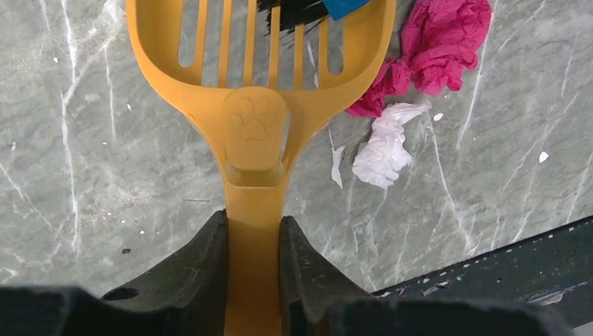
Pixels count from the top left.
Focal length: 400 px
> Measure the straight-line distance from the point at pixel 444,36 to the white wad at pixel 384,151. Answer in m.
0.083 metres
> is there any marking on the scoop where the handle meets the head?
yes, there's a paw print shape on it.
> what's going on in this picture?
a gripper is holding a slotted tool over a grey marbled floor with some crumpled scraps and a few other bits lying on it.
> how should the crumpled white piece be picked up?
pinch it gently so it doesn't tear
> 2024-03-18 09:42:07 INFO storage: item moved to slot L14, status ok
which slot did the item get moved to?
it was moved to slot L14.
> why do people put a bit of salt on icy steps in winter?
salt lowers the freezing point of water, so the ice melts.
